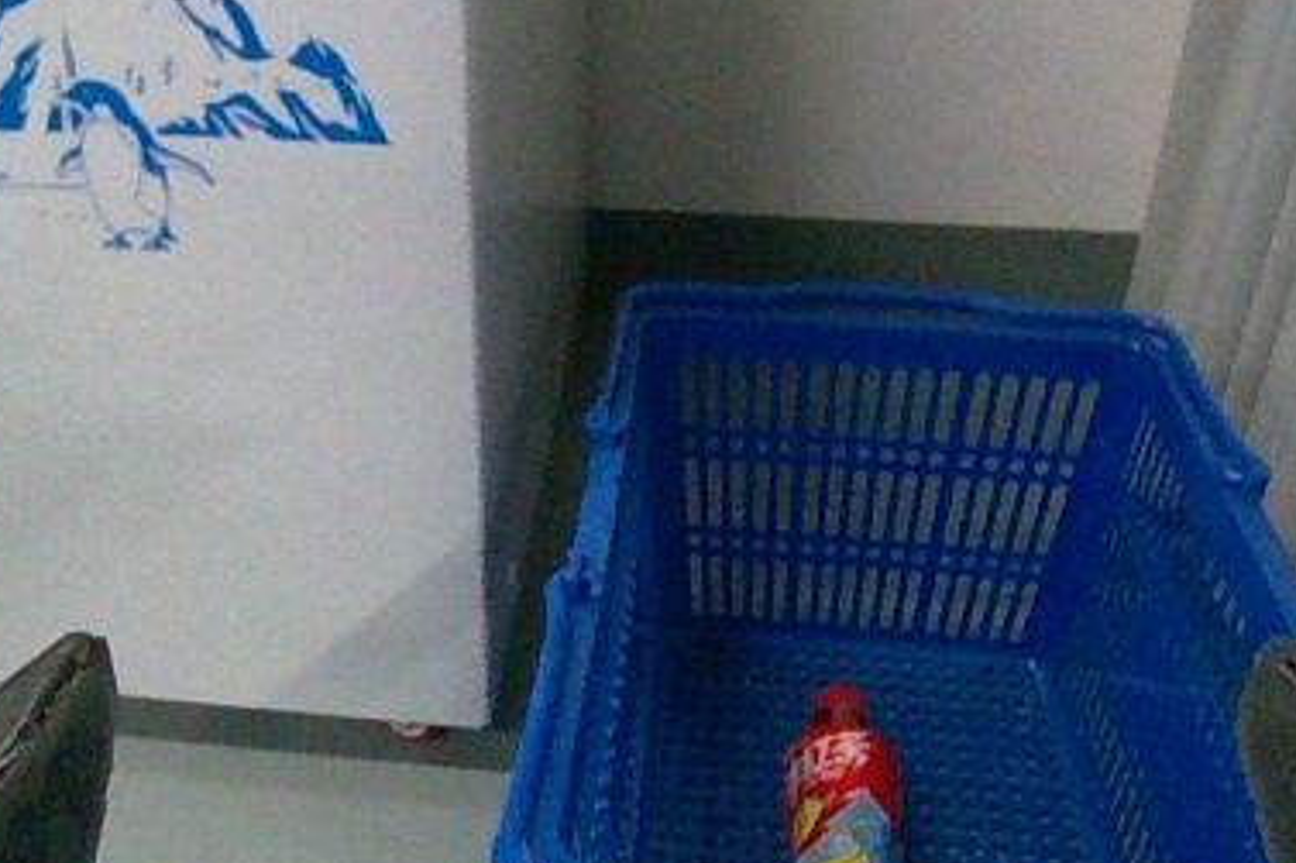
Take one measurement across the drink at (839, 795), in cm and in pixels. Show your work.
Physical size ≈ 6.1 cm
Endpoints: (785, 795), (902, 795)
Size in pixels = 902 - 785 = 117 px
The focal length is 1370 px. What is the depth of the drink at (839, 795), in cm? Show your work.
Depth = focal length × physical size / size in pixels = 1370 × 6.1 / 117 = 71.4 cm
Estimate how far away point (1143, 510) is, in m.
0.74
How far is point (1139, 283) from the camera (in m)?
1.09
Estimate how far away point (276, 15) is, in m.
0.57
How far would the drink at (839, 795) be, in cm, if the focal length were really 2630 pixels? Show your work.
Depth = focal length × physical size / size in pixels = 2630 × 6.1 / 117 = 137.1 cm
